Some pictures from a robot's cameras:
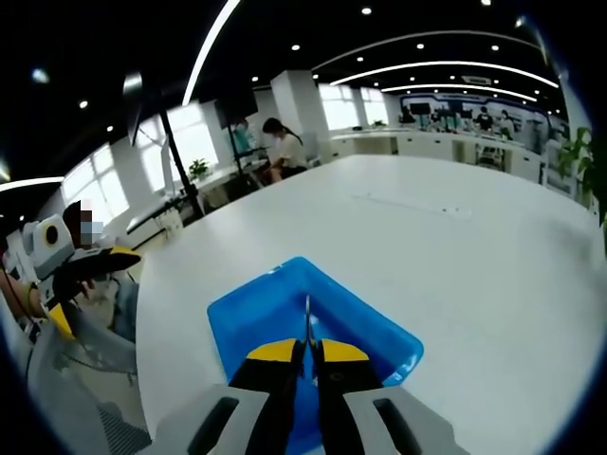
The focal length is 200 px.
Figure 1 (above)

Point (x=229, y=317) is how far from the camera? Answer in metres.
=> 0.195 metres
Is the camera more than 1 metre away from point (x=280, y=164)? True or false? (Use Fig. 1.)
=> true
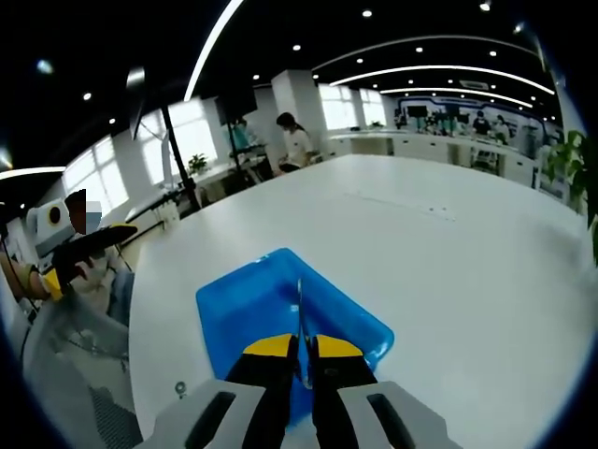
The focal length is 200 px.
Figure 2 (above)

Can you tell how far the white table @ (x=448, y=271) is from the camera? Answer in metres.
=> 0.208 metres
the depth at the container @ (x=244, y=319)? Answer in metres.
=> 0.213 metres
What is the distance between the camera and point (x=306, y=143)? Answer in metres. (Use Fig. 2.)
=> 2.283 metres
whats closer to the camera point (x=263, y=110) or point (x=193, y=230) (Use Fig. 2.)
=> point (x=193, y=230)
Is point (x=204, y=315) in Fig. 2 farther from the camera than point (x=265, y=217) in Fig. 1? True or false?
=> false
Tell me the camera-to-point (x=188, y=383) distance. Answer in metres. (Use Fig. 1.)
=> 0.155 metres
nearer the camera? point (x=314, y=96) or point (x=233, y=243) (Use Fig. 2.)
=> point (x=233, y=243)
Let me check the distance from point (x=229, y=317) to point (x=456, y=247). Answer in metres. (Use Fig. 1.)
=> 0.325 metres
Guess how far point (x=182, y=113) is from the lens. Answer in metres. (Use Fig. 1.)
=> 2.817 metres
